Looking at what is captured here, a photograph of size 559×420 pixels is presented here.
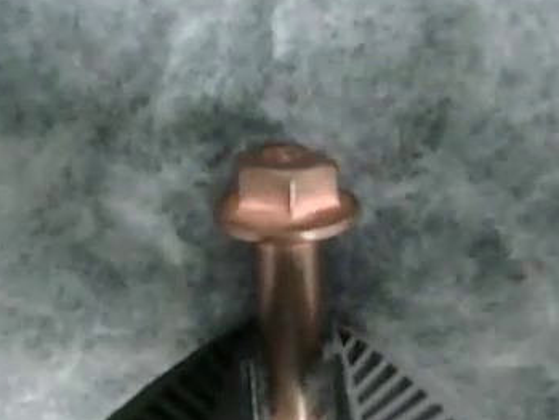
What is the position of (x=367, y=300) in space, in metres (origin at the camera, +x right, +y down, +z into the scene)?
(0.014, 0.014, 0.111)

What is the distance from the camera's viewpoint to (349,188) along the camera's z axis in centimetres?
10.6

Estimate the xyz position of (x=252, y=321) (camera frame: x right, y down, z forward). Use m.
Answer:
(-0.004, 0.018, 0.114)

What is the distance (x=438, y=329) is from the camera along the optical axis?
112mm

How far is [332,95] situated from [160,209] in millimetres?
31

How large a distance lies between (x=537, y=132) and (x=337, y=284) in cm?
3.7

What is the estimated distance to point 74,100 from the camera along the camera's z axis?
0.105 m

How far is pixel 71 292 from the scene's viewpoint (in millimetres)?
115

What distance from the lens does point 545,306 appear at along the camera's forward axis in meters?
0.110

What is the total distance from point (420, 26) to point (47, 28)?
0.051 metres

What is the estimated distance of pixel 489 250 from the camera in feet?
0.352

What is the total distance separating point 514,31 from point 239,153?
4.1cm

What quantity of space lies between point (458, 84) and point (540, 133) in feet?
0.045

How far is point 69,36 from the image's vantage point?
103 mm

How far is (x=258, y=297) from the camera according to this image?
11.0cm

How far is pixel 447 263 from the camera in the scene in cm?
10.9

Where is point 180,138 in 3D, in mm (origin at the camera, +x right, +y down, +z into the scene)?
(-14, -10, 106)
